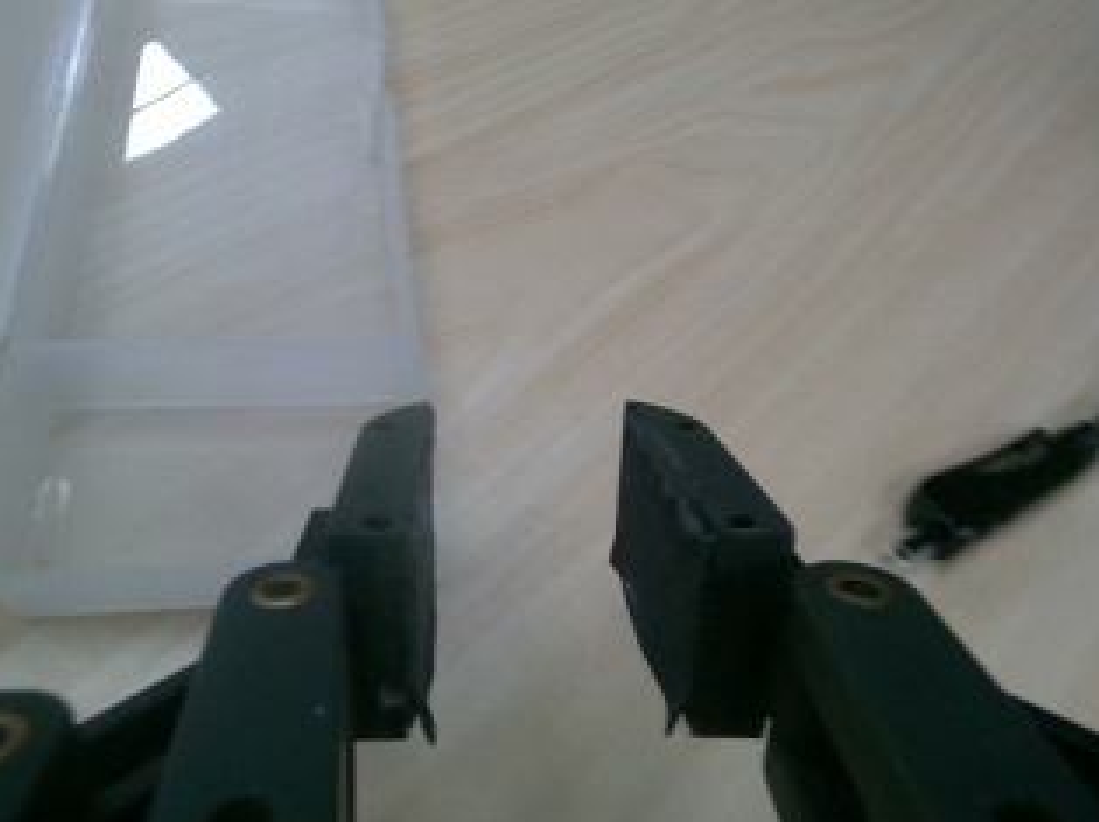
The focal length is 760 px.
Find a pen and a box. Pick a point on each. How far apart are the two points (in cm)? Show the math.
Pen: pixel (1044, 473), depth ≈ 16.1 cm
Box: pixel (68, 334), depth ≈ 15.8 cm
Difference in the image plane ≈ 20.9 cm
Depth difference = 16.1 - 15.8 = 0.3 cm
Total distance = √(difference in the image plane² + depth difference²) = √(20.9² + 0.3²) = 20.9 cm
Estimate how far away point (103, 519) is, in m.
0.139
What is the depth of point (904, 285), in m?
0.199
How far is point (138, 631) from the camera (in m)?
0.129
